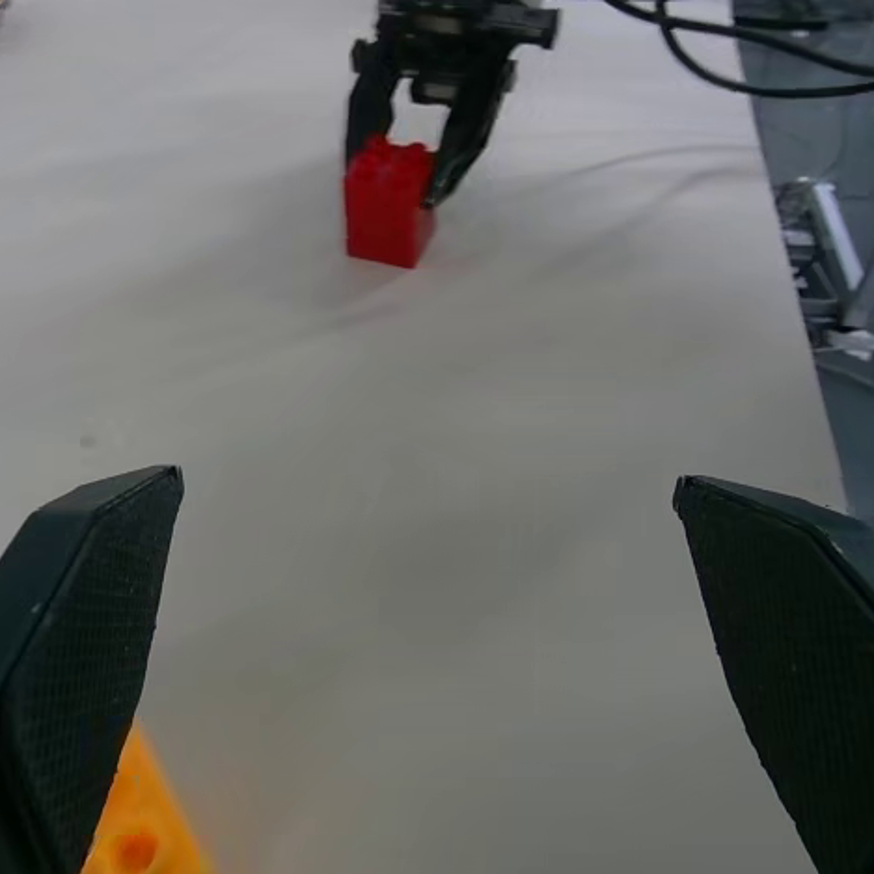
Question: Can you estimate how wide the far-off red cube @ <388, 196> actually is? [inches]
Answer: 1.3 in

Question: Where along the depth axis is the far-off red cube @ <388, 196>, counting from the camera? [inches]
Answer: 12.0 in

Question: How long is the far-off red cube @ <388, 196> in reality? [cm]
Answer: 5.4 cm

